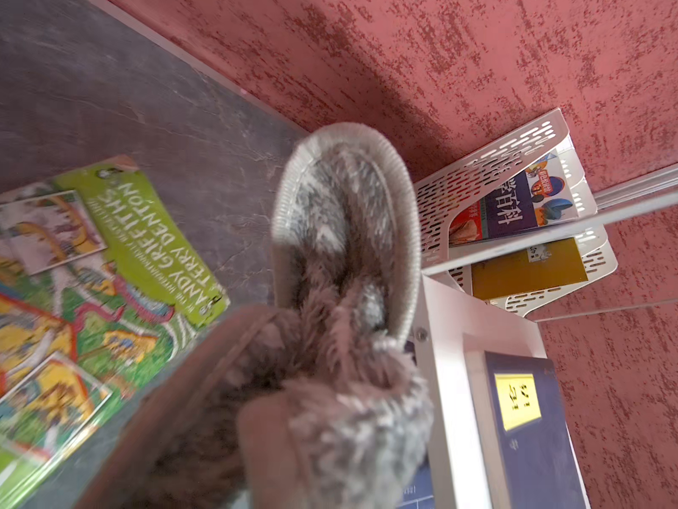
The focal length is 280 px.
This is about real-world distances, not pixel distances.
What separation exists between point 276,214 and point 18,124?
233 millimetres

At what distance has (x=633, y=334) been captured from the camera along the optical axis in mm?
668

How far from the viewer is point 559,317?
765 millimetres

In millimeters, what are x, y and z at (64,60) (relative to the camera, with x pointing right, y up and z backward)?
(-221, 146, -222)

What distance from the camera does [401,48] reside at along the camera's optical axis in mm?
358

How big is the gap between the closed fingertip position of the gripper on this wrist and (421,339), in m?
0.089

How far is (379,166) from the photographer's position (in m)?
0.086

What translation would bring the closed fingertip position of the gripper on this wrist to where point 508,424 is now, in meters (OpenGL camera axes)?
(0.110, -0.051, -0.089)

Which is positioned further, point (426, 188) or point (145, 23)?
point (426, 188)

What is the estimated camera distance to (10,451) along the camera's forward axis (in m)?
0.135

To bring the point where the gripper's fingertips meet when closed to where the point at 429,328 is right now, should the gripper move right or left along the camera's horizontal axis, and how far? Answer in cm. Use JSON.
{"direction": "right", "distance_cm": 5.5}

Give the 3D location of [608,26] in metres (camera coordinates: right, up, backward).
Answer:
(0.328, 0.261, -0.355)

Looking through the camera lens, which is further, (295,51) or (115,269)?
(295,51)

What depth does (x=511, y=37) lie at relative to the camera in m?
0.356

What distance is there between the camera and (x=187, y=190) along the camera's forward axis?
0.266 m

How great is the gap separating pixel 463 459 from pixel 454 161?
531 millimetres

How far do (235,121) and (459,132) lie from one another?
1.242ft

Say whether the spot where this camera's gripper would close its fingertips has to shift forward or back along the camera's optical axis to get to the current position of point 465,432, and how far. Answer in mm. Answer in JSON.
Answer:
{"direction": "forward", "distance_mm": 66}

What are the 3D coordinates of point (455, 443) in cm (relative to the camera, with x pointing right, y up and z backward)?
(6.1, -9.2, -15.1)

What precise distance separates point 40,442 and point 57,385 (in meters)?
0.025

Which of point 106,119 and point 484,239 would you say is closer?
point 106,119

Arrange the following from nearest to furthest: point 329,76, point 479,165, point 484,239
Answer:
point 329,76 < point 484,239 < point 479,165

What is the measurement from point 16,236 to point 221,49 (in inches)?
11.44

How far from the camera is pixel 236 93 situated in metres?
0.346

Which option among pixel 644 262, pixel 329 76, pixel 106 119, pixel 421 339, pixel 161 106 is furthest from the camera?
pixel 644 262

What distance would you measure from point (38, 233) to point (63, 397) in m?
0.088

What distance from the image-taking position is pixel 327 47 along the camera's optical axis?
0.348 meters
